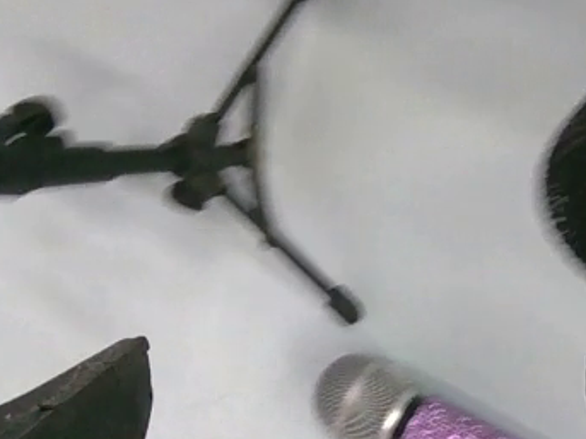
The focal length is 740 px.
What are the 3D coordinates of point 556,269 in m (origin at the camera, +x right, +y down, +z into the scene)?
(0.132, 0.025, 0.354)

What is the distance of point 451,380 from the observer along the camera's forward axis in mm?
393

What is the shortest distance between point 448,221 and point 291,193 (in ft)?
0.330

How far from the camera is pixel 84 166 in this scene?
33.4 cm

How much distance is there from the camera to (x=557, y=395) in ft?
1.180

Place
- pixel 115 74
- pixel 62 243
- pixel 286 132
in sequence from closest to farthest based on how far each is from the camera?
pixel 286 132 < pixel 115 74 < pixel 62 243

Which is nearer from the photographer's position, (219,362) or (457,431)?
(457,431)

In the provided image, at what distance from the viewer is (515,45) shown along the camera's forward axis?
0.353 metres

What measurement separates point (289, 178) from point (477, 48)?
13.4cm

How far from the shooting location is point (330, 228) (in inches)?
16.77

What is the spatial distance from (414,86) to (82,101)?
0.824ft

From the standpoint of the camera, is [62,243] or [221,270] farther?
[62,243]

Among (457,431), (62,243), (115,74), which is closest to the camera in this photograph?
(457,431)

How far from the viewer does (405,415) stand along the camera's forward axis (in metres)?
0.371

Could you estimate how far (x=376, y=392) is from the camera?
1.237ft

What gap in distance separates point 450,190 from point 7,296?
1.274ft

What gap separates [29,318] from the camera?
596 millimetres

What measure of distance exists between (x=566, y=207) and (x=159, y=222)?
0.392 metres

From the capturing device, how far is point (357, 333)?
1.393ft

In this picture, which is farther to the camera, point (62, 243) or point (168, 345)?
point (62, 243)

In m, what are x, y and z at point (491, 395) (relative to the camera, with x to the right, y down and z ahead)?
(0.106, 0.094, 0.381)

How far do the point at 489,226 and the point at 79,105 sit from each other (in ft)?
1.004

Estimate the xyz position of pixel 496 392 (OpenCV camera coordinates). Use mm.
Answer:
(109, 92, 379)
